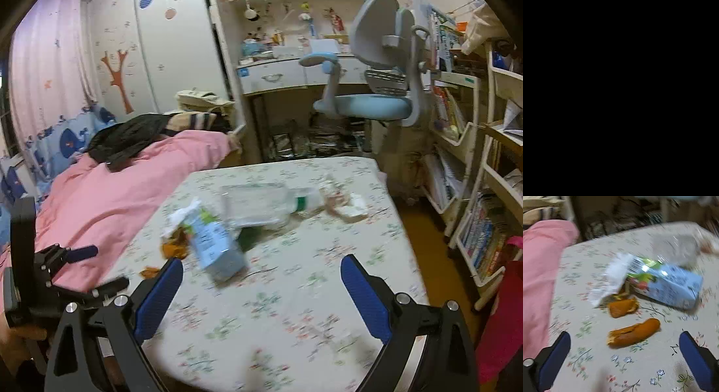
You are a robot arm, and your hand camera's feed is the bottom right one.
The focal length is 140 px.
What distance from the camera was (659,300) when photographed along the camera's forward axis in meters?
0.23

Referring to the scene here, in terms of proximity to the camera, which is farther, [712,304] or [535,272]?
[535,272]

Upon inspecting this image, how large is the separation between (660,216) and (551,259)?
1388mm

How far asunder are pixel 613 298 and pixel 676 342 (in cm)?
12.1

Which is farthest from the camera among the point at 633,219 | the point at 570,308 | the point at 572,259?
the point at 633,219

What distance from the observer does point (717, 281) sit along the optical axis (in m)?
0.25

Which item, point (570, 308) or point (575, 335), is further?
point (570, 308)

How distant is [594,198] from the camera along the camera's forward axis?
1386 mm

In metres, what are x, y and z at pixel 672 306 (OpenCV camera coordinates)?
(0.085, 0.021, 0.228)

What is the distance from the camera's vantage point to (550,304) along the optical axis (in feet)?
0.89

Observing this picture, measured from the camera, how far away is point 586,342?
0.20 metres

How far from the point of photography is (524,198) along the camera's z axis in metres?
0.66

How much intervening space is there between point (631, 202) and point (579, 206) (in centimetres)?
61.5

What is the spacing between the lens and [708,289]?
9.36 inches

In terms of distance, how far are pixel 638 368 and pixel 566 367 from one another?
0.10 m

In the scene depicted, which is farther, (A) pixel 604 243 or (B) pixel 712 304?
(A) pixel 604 243

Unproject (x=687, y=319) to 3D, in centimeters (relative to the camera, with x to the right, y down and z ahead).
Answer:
(10.3, 4.0, 20.5)

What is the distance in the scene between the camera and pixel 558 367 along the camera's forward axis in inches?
3.31

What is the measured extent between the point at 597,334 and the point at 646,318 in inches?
3.15

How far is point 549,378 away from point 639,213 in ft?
5.62

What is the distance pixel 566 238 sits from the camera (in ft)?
1.70

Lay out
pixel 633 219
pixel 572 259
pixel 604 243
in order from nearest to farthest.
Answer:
pixel 572 259 → pixel 604 243 → pixel 633 219

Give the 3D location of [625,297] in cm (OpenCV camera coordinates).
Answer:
(0.7, 0.6, 23.8)
